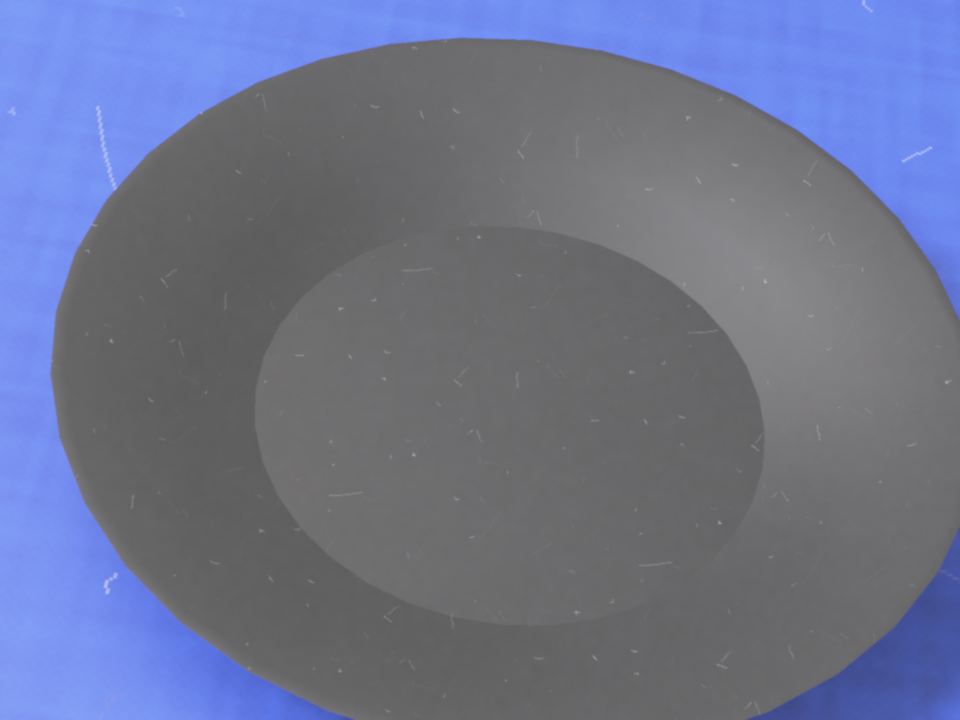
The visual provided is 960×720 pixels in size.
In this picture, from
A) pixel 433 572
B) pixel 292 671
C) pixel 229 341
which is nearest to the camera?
pixel 292 671

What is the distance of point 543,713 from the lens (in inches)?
17.61

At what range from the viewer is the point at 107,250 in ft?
1.67

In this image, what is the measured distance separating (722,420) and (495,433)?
51 millimetres

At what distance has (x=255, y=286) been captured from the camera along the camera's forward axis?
20.75 inches

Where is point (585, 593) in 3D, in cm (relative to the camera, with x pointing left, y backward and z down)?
(-2.2, -48.5, 4.8)

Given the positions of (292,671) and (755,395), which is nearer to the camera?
(292,671)

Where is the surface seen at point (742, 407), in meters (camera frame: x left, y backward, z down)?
(-0.058, -0.521, 0.011)

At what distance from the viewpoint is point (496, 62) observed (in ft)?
1.84

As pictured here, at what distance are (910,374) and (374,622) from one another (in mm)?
131

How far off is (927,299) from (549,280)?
0.281 feet

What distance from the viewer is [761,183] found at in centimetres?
54.7

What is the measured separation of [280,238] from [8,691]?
127 millimetres

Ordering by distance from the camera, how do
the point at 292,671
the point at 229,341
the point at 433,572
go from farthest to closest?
1. the point at 229,341
2. the point at 433,572
3. the point at 292,671

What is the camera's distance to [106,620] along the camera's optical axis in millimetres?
475

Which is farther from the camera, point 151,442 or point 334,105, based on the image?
point 334,105

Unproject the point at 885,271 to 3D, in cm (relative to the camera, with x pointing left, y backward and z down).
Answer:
(-9.1, -52.8, -2.0)

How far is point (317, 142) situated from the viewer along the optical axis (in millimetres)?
546

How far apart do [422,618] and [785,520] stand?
8.1cm

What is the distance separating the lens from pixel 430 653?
1.527 ft

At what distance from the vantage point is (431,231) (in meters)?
0.55

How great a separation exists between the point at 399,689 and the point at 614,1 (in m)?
0.23

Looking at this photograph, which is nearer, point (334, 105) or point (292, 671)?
point (292, 671)
